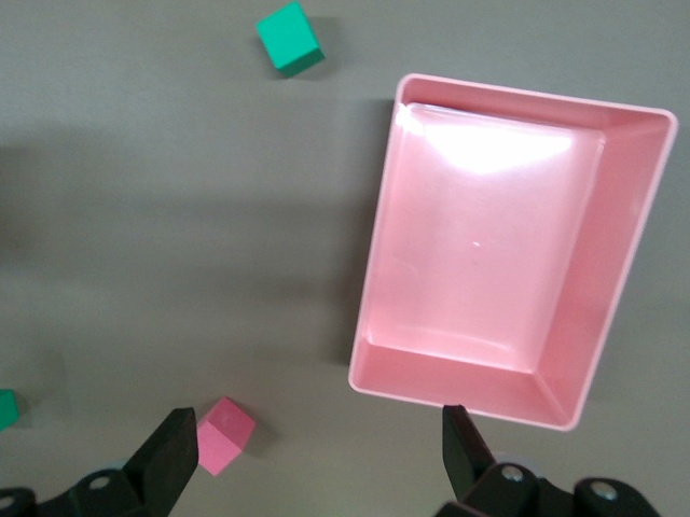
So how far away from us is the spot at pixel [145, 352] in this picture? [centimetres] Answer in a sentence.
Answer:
The depth at the spot at pixel [145, 352] is 57.9 centimeters.
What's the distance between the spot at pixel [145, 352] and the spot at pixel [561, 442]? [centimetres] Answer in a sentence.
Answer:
Between the spot at pixel [145, 352] and the spot at pixel [561, 442], the distance is 57.5 centimeters.
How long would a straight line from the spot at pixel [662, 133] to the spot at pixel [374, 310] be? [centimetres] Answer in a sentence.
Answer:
Between the spot at pixel [662, 133] and the spot at pixel [374, 310], the distance is 34.0 centimeters.
